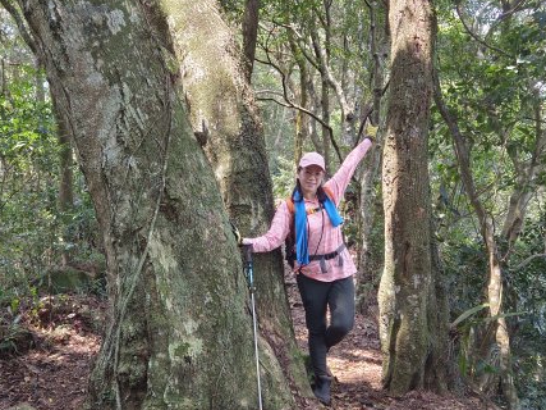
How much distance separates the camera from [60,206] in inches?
329

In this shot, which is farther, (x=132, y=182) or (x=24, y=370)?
(x=24, y=370)

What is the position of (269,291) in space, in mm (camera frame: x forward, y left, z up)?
(4325, 30, -656)

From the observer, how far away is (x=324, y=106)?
1342 centimetres

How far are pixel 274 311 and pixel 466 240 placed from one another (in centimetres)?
781

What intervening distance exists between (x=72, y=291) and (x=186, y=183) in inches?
193

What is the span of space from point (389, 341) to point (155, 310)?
8.24 feet

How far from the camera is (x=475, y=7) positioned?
1435cm

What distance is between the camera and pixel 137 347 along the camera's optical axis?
3.06 m

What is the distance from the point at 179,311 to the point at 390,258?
2305 millimetres

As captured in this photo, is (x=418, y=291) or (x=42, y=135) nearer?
(x=418, y=291)

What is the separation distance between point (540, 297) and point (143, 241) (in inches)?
294

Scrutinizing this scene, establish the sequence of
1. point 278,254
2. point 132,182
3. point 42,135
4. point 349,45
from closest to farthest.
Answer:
point 132,182, point 278,254, point 42,135, point 349,45

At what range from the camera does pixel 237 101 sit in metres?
4.63

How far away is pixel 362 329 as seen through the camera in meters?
8.53

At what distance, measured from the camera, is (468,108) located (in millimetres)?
8029

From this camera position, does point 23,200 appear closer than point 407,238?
No

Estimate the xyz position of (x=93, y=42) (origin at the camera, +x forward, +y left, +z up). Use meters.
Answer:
(3.11, 0.99, 0.90)

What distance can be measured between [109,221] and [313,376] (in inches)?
96.7

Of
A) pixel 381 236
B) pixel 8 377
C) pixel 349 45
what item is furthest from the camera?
pixel 349 45

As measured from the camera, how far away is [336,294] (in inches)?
185

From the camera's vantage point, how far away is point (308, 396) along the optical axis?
4059 mm

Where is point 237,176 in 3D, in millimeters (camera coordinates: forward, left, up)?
(4452, 282, 226)
